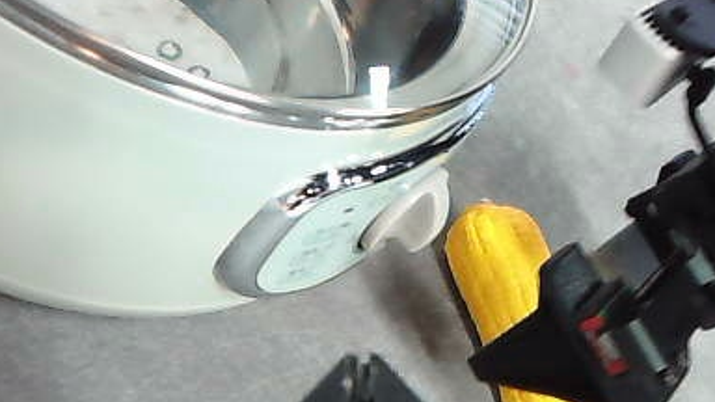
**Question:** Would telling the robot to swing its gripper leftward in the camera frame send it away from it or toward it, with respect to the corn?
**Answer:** away from it

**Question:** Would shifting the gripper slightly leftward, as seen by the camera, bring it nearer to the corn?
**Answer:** no

